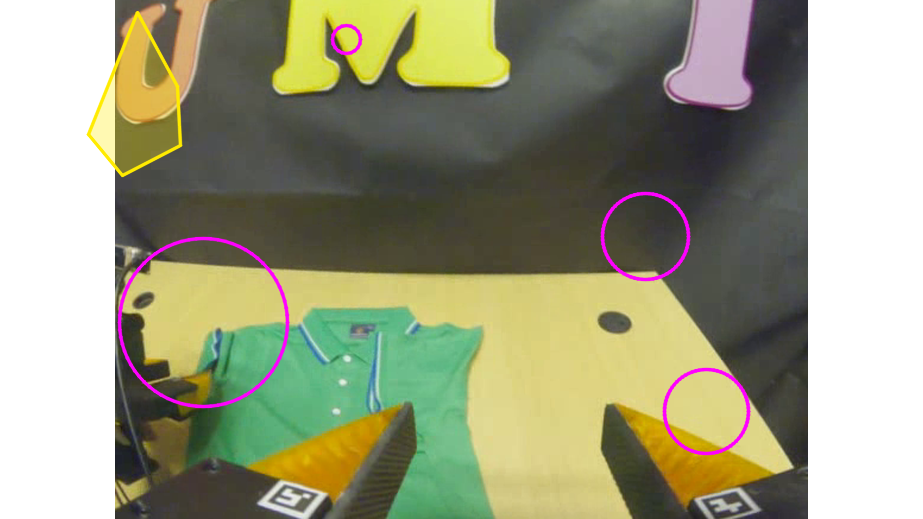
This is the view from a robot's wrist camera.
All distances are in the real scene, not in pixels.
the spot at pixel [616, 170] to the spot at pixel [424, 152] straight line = 10.9 inches.
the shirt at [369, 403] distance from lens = 15.9 inches.
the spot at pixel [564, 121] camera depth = 18.1 inches.
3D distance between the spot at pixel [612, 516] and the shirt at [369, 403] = 11.7 inches.
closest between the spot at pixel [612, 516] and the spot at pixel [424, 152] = The spot at pixel [612, 516].
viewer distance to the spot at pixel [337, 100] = 18.4 inches.
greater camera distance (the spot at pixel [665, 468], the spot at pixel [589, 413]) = The spot at pixel [589, 413].
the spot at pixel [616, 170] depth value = 19.9 inches.
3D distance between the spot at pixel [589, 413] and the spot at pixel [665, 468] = 13.9 inches.
